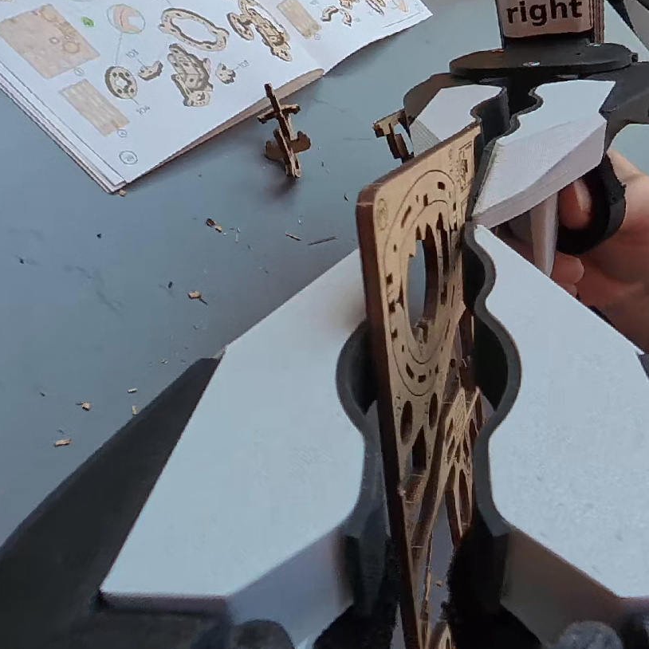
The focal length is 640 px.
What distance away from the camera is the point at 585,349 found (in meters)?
0.09

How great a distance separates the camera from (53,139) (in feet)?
0.87

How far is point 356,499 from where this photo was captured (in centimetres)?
7.5

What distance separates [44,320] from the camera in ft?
0.77

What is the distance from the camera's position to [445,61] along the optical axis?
43.6cm

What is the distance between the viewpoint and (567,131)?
0.17 m

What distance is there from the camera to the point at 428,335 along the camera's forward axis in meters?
0.12
